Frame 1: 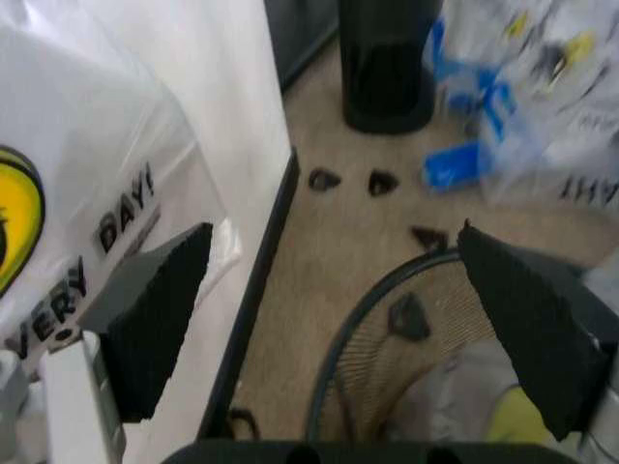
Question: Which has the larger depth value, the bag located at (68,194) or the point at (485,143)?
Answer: point at (485,143)

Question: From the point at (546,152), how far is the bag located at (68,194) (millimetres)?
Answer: 658

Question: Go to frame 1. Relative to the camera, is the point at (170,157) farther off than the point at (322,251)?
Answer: No.

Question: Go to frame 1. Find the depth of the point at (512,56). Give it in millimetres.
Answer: 600

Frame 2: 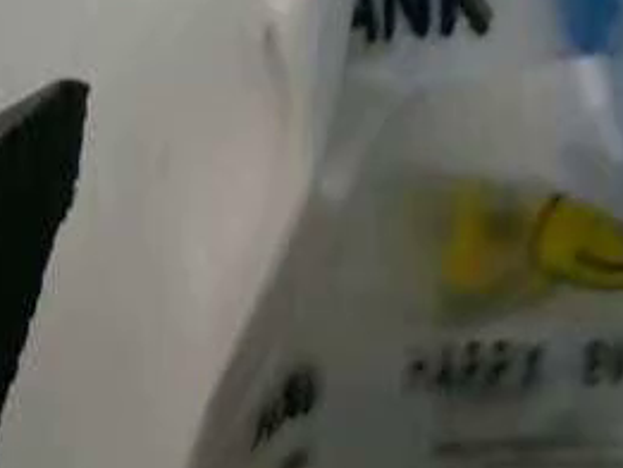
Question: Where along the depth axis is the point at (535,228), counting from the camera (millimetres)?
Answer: 352

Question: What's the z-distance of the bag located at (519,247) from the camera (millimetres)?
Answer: 353

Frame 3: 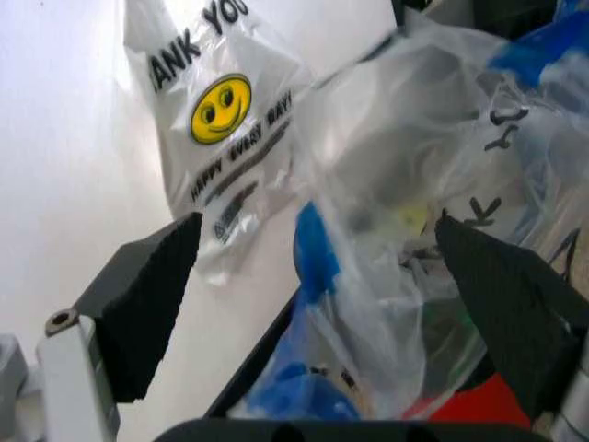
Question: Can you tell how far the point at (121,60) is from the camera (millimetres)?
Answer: 406

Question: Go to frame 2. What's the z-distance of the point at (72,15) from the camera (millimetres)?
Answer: 277

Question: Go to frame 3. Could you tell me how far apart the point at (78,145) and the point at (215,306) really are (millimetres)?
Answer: 272

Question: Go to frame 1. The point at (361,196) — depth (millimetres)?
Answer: 659

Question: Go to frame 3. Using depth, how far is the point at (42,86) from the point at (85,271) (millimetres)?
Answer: 182

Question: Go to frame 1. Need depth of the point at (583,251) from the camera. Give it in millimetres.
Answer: 507

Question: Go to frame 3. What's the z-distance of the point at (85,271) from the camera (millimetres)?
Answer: 408

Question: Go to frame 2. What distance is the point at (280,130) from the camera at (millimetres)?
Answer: 314

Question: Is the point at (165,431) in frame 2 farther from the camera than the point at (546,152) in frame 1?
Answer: No.

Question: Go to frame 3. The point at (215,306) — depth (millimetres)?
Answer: 524

